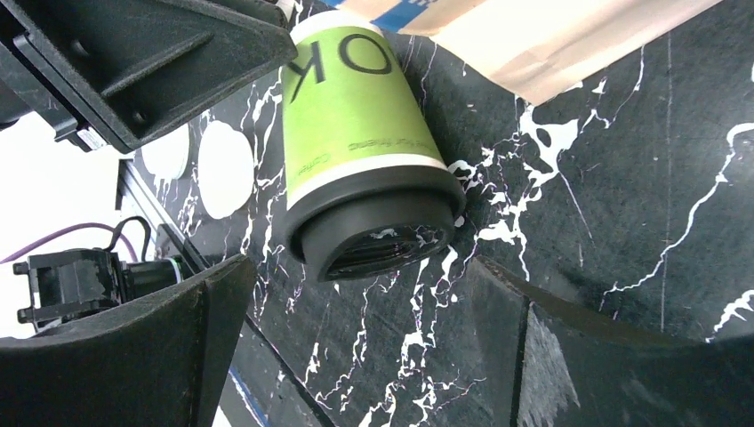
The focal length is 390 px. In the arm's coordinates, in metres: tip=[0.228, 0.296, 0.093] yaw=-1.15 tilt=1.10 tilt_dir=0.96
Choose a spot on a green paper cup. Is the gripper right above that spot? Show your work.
Green paper cup: at (375, 191)
Going straight down, the gripper lands at: (440, 253)
Offset right in the picture ~ 0.005 m, after correcting for the viewing angle (in raw pixels, the point is left of the landing spot)
Offset up in the picture ~ 0.028 m
Picture right, in the arm's axes = (cos(yaw), sin(yaw)) = (cos(-1.15), sin(-1.15)) = (0.408, -0.913)
Picture up, in the arm's axes = (-sin(yaw), cos(yaw)) = (0.913, 0.408)
Move = offset right * picture right + offset up * picture up = 0.005 * (0.408, -0.913) + 0.028 * (0.913, 0.408) = (0.028, 0.007) m
Target = tip + move = (0.228, 0.296) + (0.028, 0.007) = (0.256, 0.303) m
Distance to move = sqrt(0.028**2 + 0.007**2) = 0.029 m
Lined up (within 0.02 m)? 0.029 >= 0.02, so no
